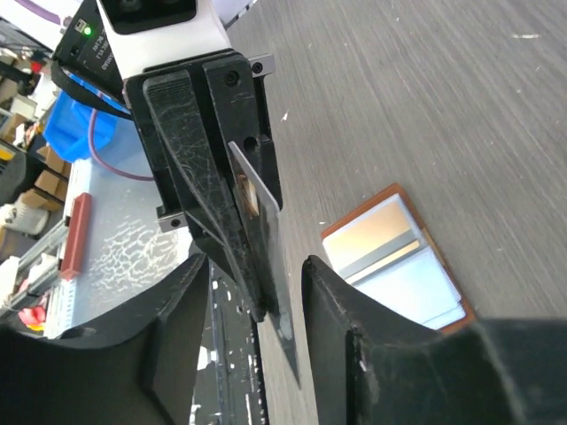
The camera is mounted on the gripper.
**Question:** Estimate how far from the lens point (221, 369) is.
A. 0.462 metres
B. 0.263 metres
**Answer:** A. 0.462 metres

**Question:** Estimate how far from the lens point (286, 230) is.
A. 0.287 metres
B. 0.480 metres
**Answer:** B. 0.480 metres

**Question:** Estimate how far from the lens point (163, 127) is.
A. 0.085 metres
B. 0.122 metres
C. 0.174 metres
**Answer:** C. 0.174 metres

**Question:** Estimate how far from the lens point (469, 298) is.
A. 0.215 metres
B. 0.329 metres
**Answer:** B. 0.329 metres

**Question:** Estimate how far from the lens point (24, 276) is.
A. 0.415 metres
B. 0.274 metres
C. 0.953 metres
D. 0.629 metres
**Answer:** C. 0.953 metres

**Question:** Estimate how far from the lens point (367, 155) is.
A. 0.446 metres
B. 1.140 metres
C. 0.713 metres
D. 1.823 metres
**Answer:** A. 0.446 metres

